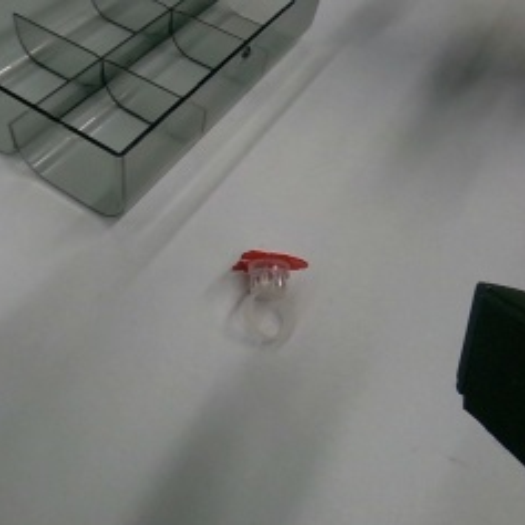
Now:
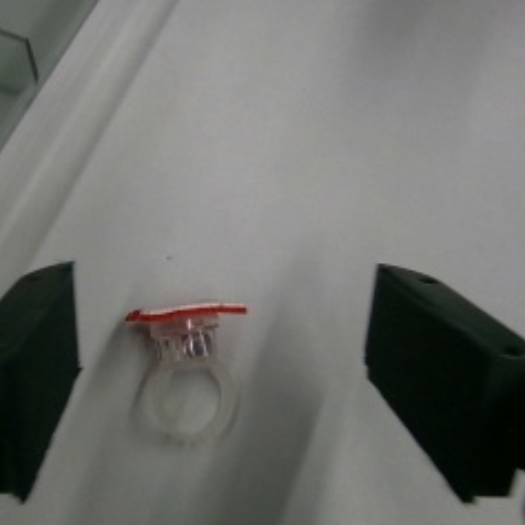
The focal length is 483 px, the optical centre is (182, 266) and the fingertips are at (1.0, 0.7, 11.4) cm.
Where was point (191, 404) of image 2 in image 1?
[264, 324]
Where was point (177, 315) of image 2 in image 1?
[269, 258]
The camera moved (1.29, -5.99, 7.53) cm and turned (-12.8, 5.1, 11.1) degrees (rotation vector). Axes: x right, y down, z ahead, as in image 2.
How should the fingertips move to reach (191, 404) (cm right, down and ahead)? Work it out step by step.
Same point in image 1: (264, 324)
Lens distortion: small
Without the rotation = (264, 324) rotated by (12.8, -5.1, -11.1) degrees = (220, 204)
Shift in y = 204 - 404 = -200 px
Pixels from centre = 204 - 266 = -62 px
Depth = (focal length · move down - pixels from centre · move ahead) / shift = (483 · (-5.99) - (-62) · 7.53) / (-200) = (-2893.17 - (-466.86)) / (-200) = -2426.31 / (-200) = 12.1 cm
Right of the camera = (x - centre x) · depth / focal length = (191 - 182) · 12.1 / 483 = 0.2 cm
Down from the camera = (y - centre y) · depth / focal length = (404 - 266) · 12.1 / 483 = 3.5 cm
Offset = (right, down, depth) - fingertips = (0.2, 3.5, 12.1) - (1.0, 0.7, 11.4) = (-0.8, 2.8, 0.7) cm
Is that point where the fingertips would close? no
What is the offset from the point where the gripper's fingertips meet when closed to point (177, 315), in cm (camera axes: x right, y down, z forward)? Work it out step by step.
Same point in image 1: (269, 258)
Lens distortion: small
Without the rotation = (269, 258) rotated by (12.8, -5.1, -11.1) degrees = (214, 136)
Shift in y = 136 - 315 = -179 px
Pixels from centre = 136 - 266 = -130 px
Depth = (focal length · move down - pixels from centre · move ahead) / shift = (483 · (-5.99) - (-130) · 7.53) / (-179) = (-2893.17 - (-978.9)) / (-179) = -1914.27 / (-179) = 10.7 cm
Right of the camera = (x - centre x) · depth / focal length = (177 - 182) · 10.7 / 483 = -0.1 cm
Down from the camera = (y - centre y) · depth / focal length = (315 - 266) · 10.7 / 483 = 1.1 cm
Offset = (right, down, depth) - fingertips = (-0.1, 1.1, 10.7) - (1.0, 0.7, 11.4) = (-1.1, 0.4, -0.7) cm
Is that point where the fingertips would close? yes
